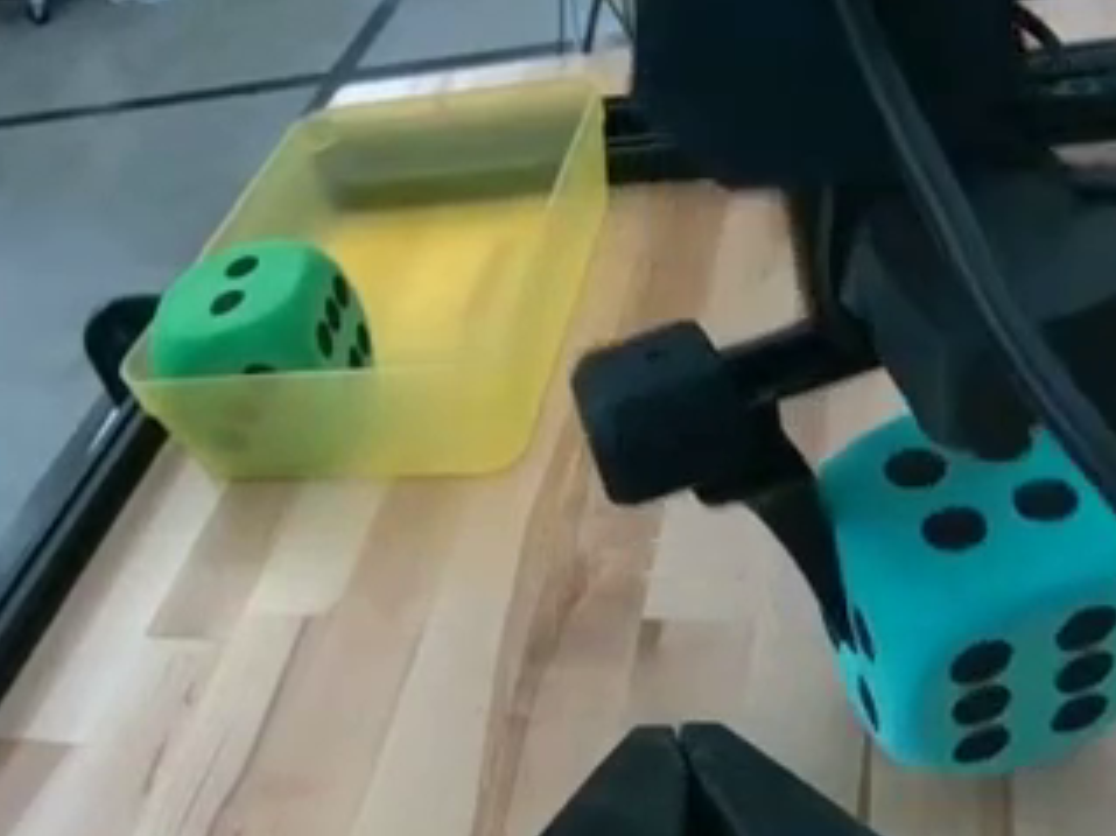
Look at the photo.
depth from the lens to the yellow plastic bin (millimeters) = 663
